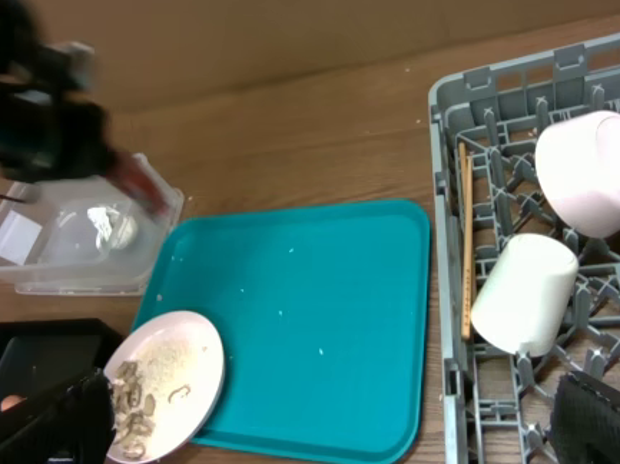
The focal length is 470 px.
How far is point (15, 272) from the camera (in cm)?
71.6
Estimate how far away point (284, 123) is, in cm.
77.2
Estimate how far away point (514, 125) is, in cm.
56.9
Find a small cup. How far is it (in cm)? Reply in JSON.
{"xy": [521, 302], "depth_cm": 37.7}
